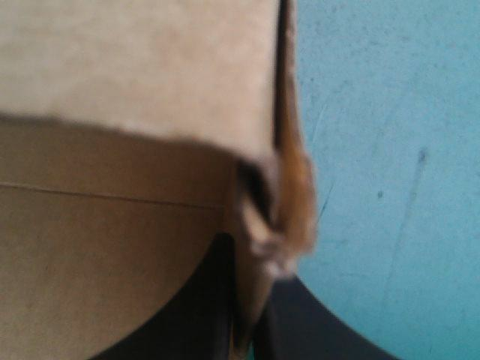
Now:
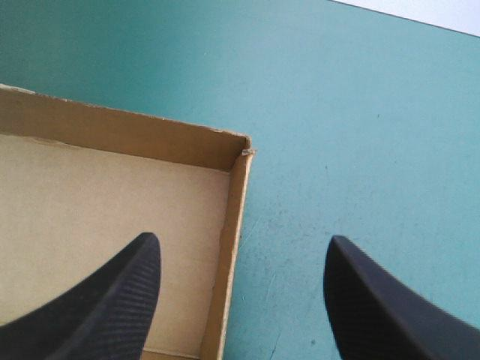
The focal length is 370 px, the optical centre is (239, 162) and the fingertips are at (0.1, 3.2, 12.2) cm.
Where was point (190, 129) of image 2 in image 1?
out of view
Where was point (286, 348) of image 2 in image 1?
[342, 202]
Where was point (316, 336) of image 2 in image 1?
[385, 187]
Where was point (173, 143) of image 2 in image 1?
out of view
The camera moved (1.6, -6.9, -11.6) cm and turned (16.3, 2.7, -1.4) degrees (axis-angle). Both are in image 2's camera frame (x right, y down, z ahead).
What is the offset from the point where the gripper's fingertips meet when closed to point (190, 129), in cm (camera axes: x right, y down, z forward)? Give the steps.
In image 1: out of view, so can't triangulate
Depth: about 30.1 cm
Right of the camera = (x - centre x) * depth / focal length = (190 - 239) * 30.1 / 370 = -4.0 cm
Down from the camera = (y - centre y) * depth / focal length = (129 - 162) * 30.1 / 370 = -2.7 cm
From the fingertips = (right, down, depth) - fingertips = (-4.0, -2.7, 30.1) - (0.1, 3.2, 12.2) = (-4.1, -5.9, 17.9) cm
Between the fingers? no
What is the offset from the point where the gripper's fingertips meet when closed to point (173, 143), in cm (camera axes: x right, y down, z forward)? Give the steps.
In image 1: out of view, so can't triangulate
Depth: about 33.5 cm
Right of the camera = (x - centre x) * depth / focal length = (173 - 239) * 33.5 / 370 = -6.0 cm
Down from the camera = (y - centre y) * depth / focal length = (143 - 162) * 33.5 / 370 = -1.7 cm
From the fingertips = (right, down, depth) - fingertips = (-6.0, -1.7, 33.5) - (0.1, 3.2, 12.2) = (-6.1, -4.9, 21.3) cm
Between the fingers? no
